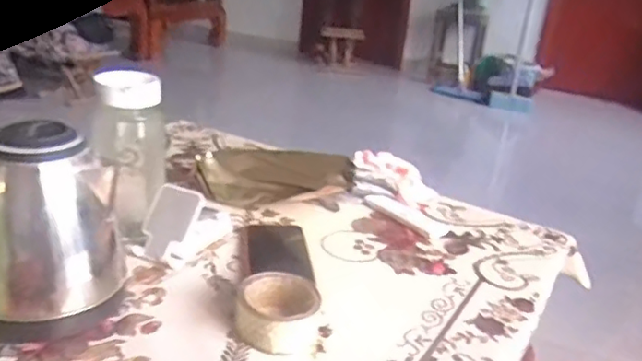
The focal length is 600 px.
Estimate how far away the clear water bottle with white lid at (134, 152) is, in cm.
75.7
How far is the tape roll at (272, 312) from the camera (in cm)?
62.8
